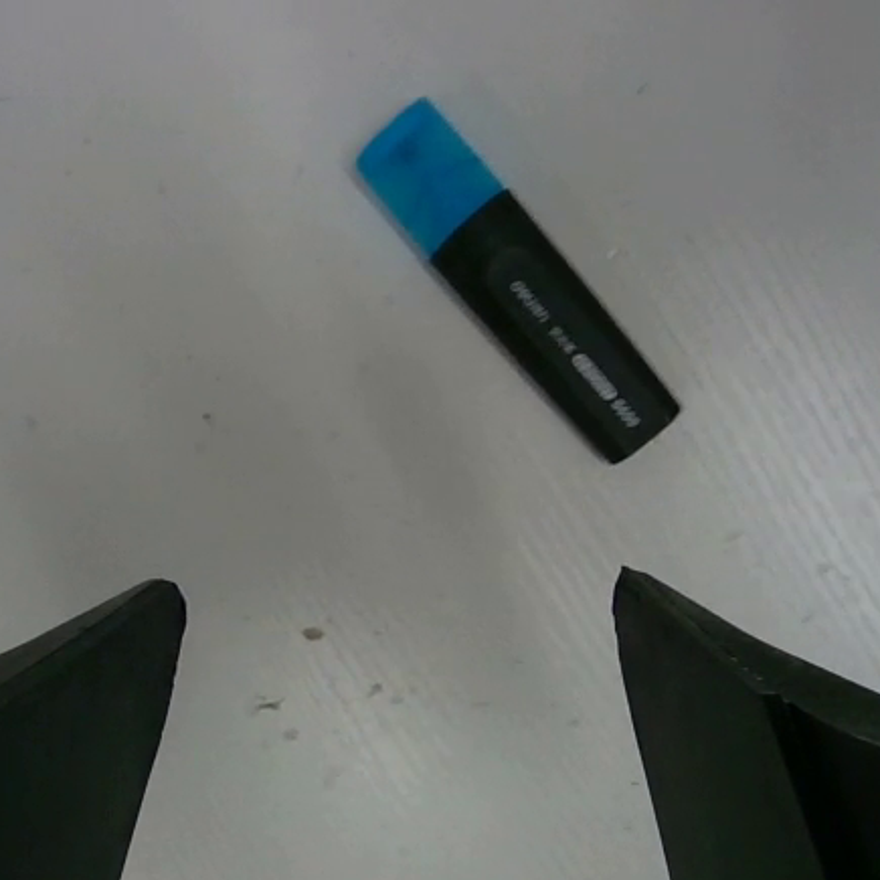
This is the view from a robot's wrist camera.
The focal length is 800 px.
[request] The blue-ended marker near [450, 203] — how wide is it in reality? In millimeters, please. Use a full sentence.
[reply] In reality, the blue-ended marker near [450, 203] is 25 millimeters wide.
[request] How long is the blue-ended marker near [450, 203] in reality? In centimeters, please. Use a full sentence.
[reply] In the real world, the longest dimension of the blue-ended marker near [450, 203] is about 10.3 centimeters.
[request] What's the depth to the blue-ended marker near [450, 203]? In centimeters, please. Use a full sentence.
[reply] From the viewpoint of this photo, the blue-ended marker near [450, 203] is 20.0 centimeters away.
